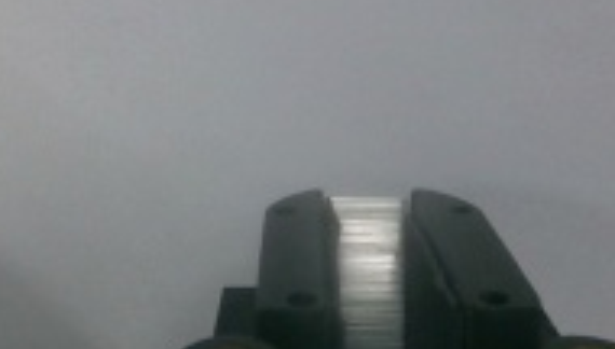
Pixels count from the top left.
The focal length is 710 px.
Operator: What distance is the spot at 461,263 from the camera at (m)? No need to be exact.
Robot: 0.08 meters
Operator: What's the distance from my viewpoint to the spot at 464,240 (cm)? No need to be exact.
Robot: 8 centimeters
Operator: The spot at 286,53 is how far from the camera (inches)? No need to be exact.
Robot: 5 inches
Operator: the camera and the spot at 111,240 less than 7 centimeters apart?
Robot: no
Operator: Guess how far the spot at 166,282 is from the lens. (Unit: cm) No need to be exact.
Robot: 11 centimeters
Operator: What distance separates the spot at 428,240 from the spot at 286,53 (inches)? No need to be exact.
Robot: 2 inches
